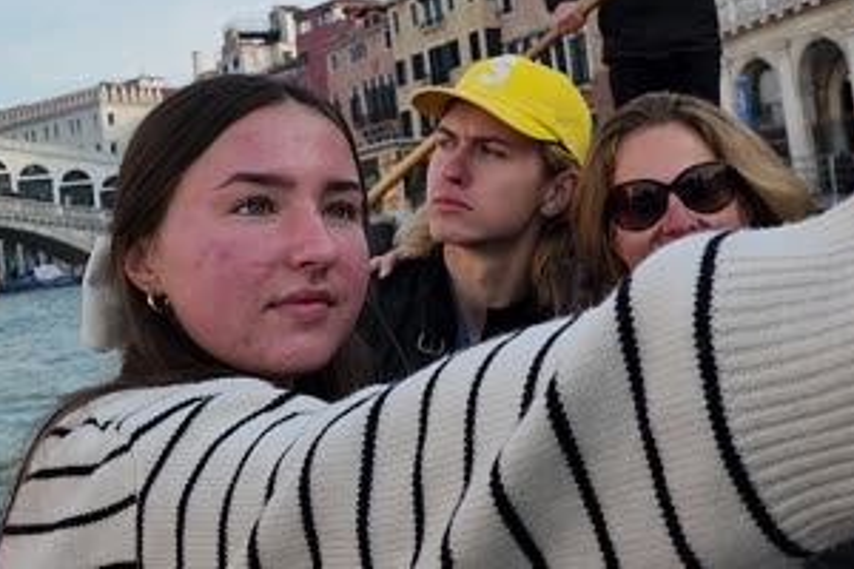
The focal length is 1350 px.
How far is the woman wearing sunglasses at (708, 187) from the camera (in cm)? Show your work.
Edges: (580, 287), (812, 196)
Physical span ≈ 28.6 cm
Span in the image = √((812 - 580)² + (287 - 196)²) = 249 px
Depth = focal length × physical span / span in the image = 1350 × 28.6 / 249 = 155.1 cm
